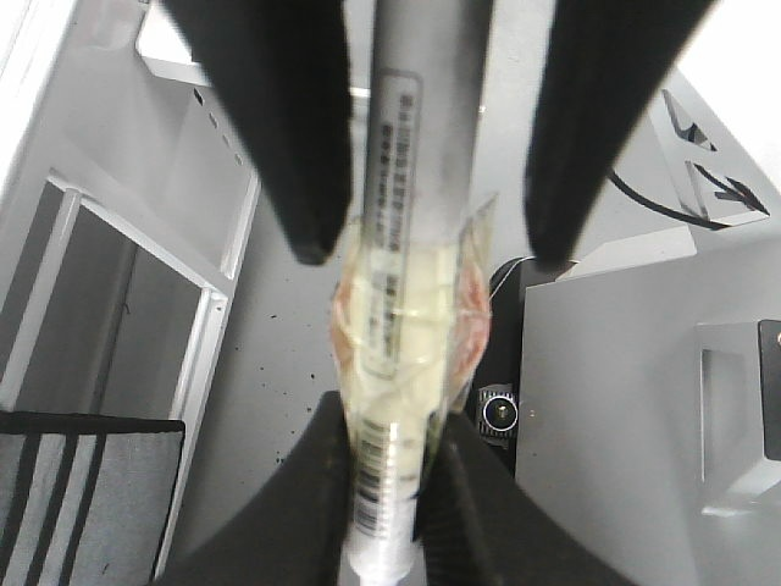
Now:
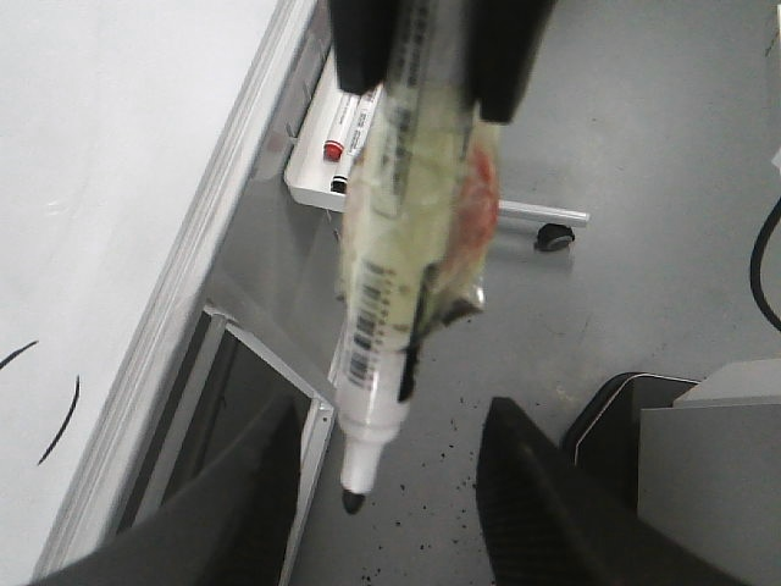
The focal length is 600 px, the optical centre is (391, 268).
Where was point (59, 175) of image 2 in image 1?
out of view
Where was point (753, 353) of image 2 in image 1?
[631, 234]
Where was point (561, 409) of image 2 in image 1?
hidden
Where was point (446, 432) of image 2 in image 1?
hidden
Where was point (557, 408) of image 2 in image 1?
hidden
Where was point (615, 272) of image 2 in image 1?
[510, 164]
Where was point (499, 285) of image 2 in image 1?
hidden
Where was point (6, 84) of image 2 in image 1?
out of view
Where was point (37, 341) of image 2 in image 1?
out of view
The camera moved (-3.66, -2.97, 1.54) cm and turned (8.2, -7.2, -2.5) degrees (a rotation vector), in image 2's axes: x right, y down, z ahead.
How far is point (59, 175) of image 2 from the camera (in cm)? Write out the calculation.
Match in image 1: out of view, so can't triangulate
Depth by eye: about 23.8 cm
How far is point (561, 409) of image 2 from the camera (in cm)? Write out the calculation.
Match in image 1: hidden, so can't triangulate
Depth by eye: about 102.1 cm
